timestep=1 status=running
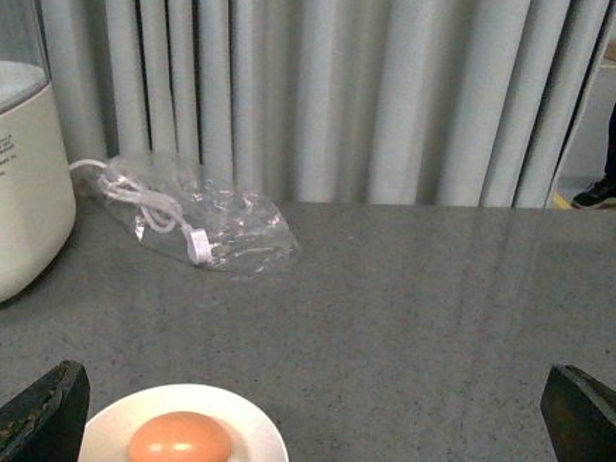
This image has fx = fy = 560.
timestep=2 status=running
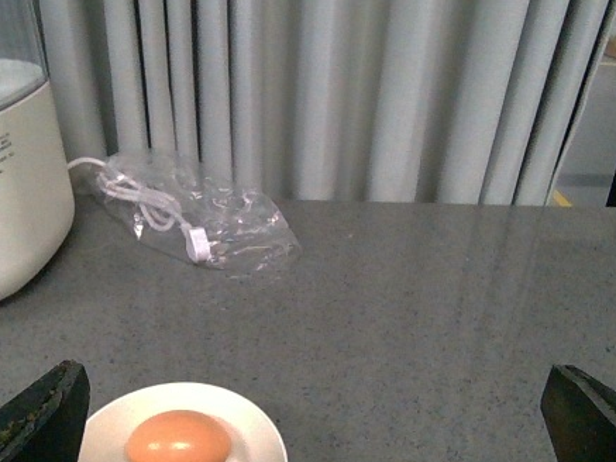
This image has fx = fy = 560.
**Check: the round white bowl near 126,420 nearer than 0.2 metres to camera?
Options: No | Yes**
No

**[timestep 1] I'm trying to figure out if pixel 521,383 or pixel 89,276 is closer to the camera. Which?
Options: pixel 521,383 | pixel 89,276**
pixel 521,383

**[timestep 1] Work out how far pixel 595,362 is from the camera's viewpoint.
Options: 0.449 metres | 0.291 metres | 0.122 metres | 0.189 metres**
0.449 metres

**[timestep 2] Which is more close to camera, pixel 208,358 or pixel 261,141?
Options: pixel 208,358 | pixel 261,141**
pixel 208,358

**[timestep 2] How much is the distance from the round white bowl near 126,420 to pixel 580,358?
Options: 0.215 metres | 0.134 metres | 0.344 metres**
0.344 metres

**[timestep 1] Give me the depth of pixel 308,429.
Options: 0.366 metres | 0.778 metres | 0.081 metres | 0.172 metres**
0.366 metres

